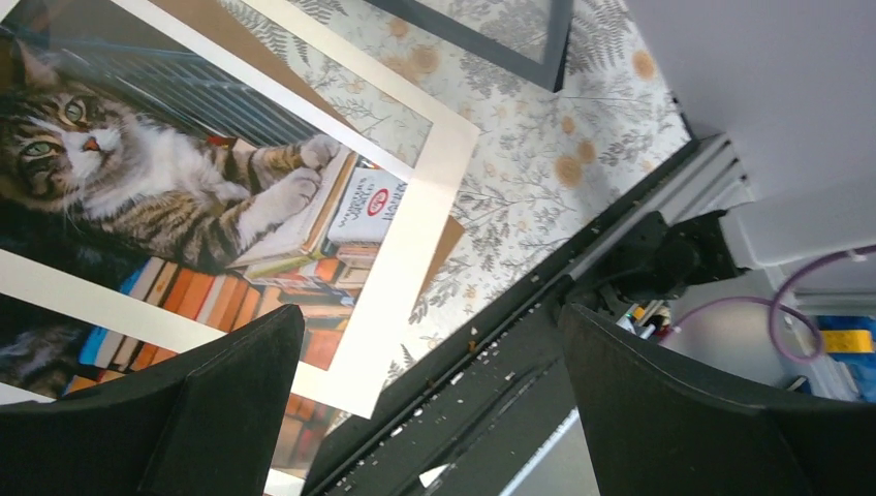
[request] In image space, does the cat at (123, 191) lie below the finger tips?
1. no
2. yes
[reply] 1
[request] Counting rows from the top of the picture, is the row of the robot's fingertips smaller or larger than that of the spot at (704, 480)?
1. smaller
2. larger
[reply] 1
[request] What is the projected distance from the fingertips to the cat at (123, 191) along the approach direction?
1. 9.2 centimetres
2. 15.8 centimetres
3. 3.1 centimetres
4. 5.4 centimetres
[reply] 2
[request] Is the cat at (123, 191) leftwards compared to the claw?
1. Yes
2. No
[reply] 1
